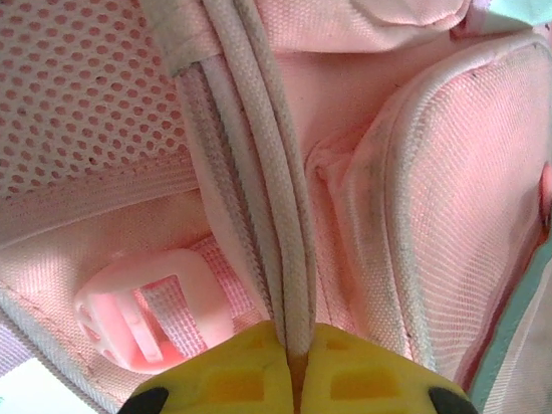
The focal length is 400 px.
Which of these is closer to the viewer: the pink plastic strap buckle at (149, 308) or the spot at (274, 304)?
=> The spot at (274, 304)
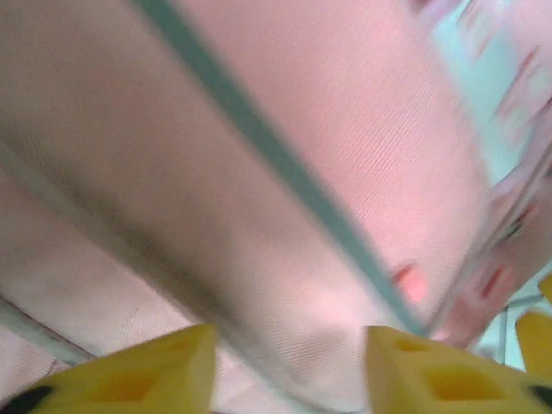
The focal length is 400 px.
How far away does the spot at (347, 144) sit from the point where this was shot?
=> 15.5 centimetres
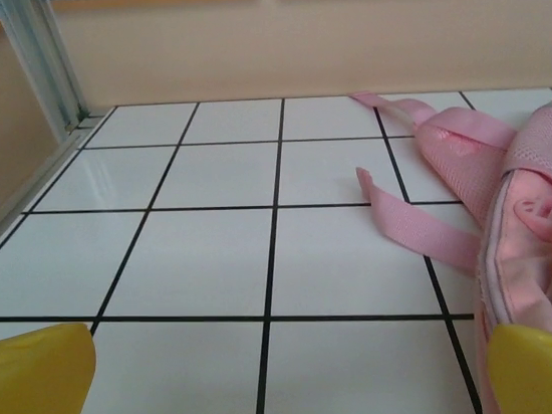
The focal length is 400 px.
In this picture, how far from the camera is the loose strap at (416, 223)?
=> 26.6 centimetres
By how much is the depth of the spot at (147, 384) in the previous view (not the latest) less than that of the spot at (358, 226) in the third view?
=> 20.6 centimetres
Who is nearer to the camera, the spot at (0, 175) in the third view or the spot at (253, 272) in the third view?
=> The spot at (253, 272) in the third view
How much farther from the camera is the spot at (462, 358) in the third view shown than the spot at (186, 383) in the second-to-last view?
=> 12.9 centimetres
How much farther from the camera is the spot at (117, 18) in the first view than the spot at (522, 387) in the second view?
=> 2.6 centimetres
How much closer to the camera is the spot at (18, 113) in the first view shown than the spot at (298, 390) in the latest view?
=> 10.1 centimetres
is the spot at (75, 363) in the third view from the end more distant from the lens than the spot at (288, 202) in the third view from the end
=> Yes
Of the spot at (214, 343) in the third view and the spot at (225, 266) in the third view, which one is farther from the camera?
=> The spot at (225, 266) in the third view
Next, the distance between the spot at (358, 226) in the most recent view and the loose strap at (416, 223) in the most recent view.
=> 3.9 centimetres
